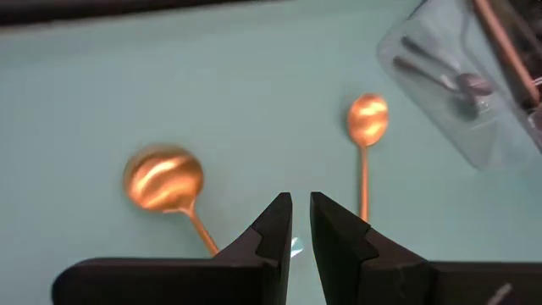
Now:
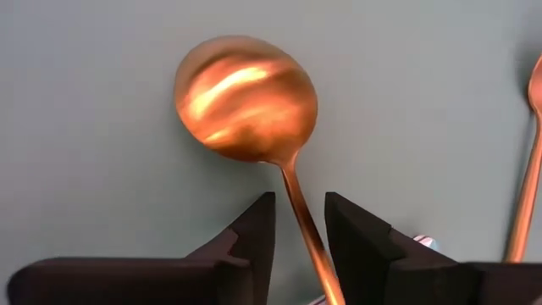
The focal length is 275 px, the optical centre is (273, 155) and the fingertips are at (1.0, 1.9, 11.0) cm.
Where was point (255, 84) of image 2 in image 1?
[168, 171]
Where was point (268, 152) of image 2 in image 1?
[179, 207]
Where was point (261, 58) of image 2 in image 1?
[169, 159]
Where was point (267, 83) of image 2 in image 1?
[174, 169]
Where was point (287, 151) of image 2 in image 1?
[188, 202]
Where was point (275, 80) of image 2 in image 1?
[179, 167]
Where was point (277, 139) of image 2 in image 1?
[181, 198]
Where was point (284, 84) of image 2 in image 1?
[184, 169]
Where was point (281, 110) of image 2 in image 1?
[183, 183]
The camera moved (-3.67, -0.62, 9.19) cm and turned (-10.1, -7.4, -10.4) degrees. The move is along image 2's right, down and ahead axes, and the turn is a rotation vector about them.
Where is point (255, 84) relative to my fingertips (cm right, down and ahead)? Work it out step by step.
In image 1: (168, 171)
Lens distortion: small
With the camera's turn undone = (168, 171) rotated by (10.1, 7.4, 10.4) degrees = (209, 107)
Disparity in x = 209 - 255 = -46 px
Pixels from centre = 209 - 273 = -64 px
Depth = (focal length × move right - pixels from centre × move ahead) / disparity = (275 × (-3.67) - (-64) × 9.19) / (-46) = (-1009.25 - (-588.16)) / (-46) = -421.09 / (-46) = 9.2 cm
Right of the camera = (x - centre x) × depth / focal length = (255 - 273) × 9.2 / 275 = -0.6 cm
Down from the camera = (y - centre y) × depth / focal length = (84 - 155) × 9.2 / 275 = -2.4 cm
Offset = (right, down, depth) - fingertips = (-0.6, -2.4, 9.2) - (1.0, 1.9, 11.0) = (-1.6, -4.3, -1.8) cm
Is that point where the fingertips would close? no
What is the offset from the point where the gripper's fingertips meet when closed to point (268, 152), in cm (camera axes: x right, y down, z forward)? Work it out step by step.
In image 1: (179, 207)
Lens distortion: small
With the camera's turn undone = (179, 207) rotated by (10.1, 7.4, 10.4) degrees = (215, 143)
Disparity in x = 215 - 268 = -53 px
Pixels from centre = 215 - 273 = -58 px
Depth = (focal length × move right - pixels from centre × move ahead) / disparity = (275 × (-3.67) - (-58) × 9.19) / (-53) = (-1009.25 - (-533.02)) / (-53) = -476.23 / (-53) = 9.0 cm
Right of the camera = (x - centre x) × depth / focal length = (268 - 273) × 9.0 / 275 = -0.2 cm
Down from the camera = (y - centre y) × depth / focal length = (152 - 155) × 9.0 / 275 = -0.1 cm
Offset = (right, down, depth) - fingertips = (-0.2, -0.1, 9.0) - (1.0, 1.9, 11.0) = (-1.2, -2.0, -2.0) cm
Is that point where the fingertips would close? no
